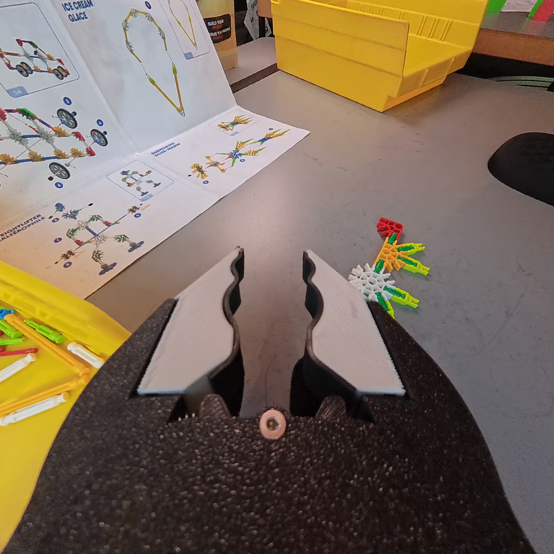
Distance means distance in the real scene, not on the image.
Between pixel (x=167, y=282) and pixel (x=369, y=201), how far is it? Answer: 22.5 centimetres.
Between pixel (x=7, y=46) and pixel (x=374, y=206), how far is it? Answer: 36.7 centimetres.
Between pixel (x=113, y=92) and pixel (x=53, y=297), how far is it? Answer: 28.9 centimetres.
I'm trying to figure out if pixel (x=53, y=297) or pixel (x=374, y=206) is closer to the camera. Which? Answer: Pixel (x=53, y=297).
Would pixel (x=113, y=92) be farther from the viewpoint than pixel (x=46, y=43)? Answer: Yes.
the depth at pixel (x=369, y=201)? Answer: 26.0 centimetres.
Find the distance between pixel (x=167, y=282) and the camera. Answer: 20.3 centimetres.
